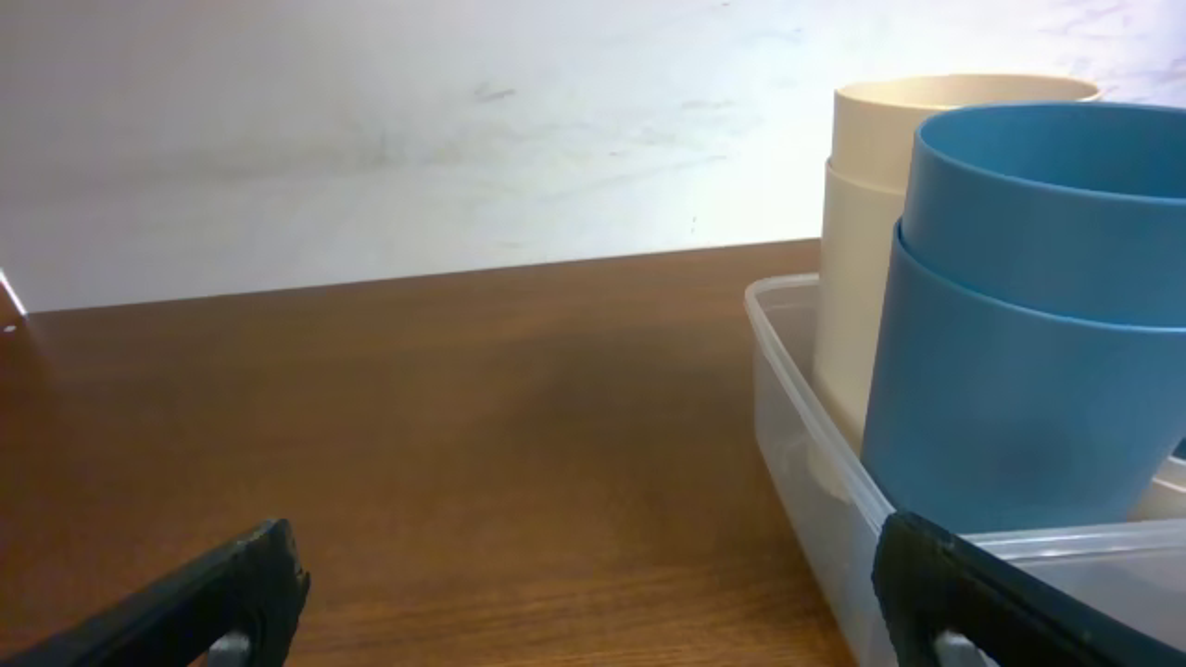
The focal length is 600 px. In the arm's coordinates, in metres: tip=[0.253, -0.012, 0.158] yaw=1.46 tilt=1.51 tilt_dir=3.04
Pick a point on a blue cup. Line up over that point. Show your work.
Blue cup: pixel (1038, 317)
Spot straight below the gripper: below the image
Offset right in the image ≈ 0.110 m
Offset up in the image ≈ 0.063 m
Image right, in the arm's axes = (cos(yaw), sin(yaw)) = (cos(1.46), sin(1.46)) = (0.111, 0.994)
Image up, in the arm's axes = (-sin(yaw), cos(yaw)) = (-0.994, 0.111)
Move = offset right · image right + offset up · image up = 0.110 · (0.111, 0.994) + 0.063 · (-0.994, 0.111) = (-0.050, 0.116) m
Target = tip + move = (0.253, -0.012) + (-0.050, 0.116) = (0.203, 0.104) m
Distance to move = √((-0.050)² + 0.116²) = 0.126 m
Already lined up (within 0.02 m)? 0.126 ≥ 0.02, so no
